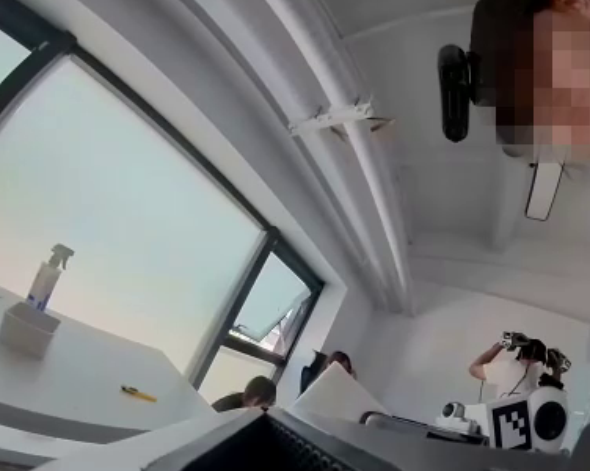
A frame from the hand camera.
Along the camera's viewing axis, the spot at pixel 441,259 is 2.88 metres out.
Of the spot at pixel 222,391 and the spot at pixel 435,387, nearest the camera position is the spot at pixel 222,391.
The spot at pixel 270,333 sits 2.20 metres from the camera.
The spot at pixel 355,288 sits 2.33 metres from the camera.
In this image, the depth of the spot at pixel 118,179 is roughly 1.01 metres.
